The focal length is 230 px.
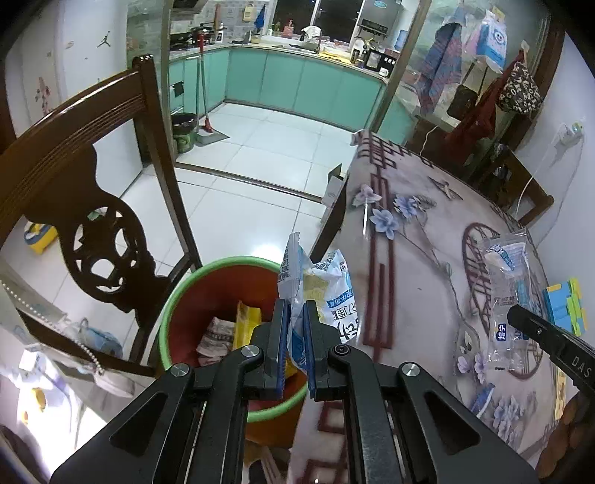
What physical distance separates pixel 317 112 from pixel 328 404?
8.752 ft

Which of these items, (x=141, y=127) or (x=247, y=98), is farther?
(x=247, y=98)

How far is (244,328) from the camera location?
0.412m

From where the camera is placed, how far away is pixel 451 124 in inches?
32.21

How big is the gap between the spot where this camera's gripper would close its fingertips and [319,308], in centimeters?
3.6

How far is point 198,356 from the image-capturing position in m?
0.385

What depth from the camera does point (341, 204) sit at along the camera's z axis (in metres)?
0.797

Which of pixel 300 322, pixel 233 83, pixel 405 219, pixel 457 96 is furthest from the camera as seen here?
pixel 233 83

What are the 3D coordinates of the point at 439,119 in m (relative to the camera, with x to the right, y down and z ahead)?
(0.743, -0.632, 0.849)

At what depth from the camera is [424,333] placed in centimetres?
25.6

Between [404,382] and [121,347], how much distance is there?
568mm

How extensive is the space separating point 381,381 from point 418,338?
24.2 cm

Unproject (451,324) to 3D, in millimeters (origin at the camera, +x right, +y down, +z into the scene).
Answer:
(242, 123, 271)

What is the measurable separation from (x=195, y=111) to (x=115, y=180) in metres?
0.971

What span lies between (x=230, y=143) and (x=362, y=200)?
166.4cm

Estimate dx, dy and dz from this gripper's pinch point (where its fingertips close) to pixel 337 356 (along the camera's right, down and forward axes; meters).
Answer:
(0.017, 0.006, -0.056)

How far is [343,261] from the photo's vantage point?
18.1 cm

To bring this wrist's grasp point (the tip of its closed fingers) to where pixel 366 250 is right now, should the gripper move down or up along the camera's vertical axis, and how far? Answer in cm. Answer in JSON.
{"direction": "up", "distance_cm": 2.6}

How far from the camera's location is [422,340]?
0.817ft

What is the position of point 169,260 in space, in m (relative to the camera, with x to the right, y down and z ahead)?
(-0.627, 0.083, 1.034)

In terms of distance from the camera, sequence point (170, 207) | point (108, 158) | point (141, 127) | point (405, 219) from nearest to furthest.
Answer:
point (405, 219)
point (170, 207)
point (108, 158)
point (141, 127)

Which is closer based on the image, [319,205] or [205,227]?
[205,227]

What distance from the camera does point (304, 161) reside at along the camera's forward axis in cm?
175.2

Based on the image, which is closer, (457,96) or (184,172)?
(457,96)

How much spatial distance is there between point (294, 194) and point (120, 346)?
131.2 centimetres

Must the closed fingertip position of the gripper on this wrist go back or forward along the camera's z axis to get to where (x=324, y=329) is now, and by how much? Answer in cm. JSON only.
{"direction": "back", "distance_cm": 3.6}

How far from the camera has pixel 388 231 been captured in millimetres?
354
